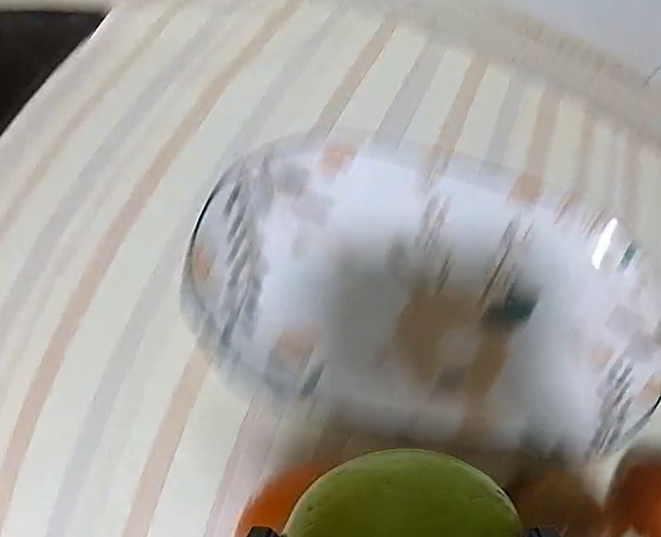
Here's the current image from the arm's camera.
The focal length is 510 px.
### In terms of distance from the camera, does the spot at pixel 321,36 exceed the patterned oval plate located at 423,285? (Y/N)
Y

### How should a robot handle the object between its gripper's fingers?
It should keep a gentle but steady grip so the smooth, rounded object is neither bruised nor dropped.

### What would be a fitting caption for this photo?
A gripper holds a green, rounded object near a patterned dish on a striped surface.

### Identify the one closer to the camera: the spot at pixel 48,202 or the spot at pixel 637,197.
the spot at pixel 48,202

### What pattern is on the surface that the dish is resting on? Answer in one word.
Stripes

### please estimate depth for the spot at pixel 26,255
[cm] Roughly is fine. Spell it out.
thirty centimetres

### Who's farther from the camera here, the spot at pixel 111,502 or the spot at pixel 168,115?
the spot at pixel 168,115

